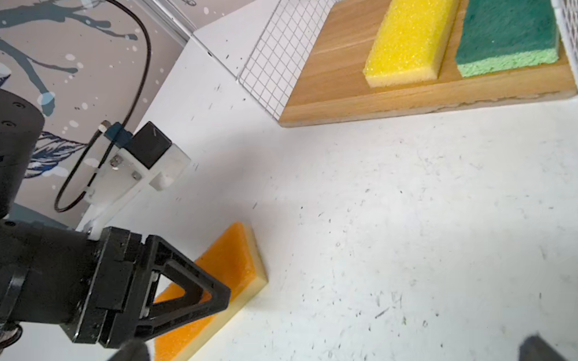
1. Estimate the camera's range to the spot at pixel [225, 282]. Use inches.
Close to 14.3 inches.
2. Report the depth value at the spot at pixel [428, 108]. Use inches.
Roughly 12.1 inches from the viewpoint.
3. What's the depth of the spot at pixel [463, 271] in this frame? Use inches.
9.7 inches.
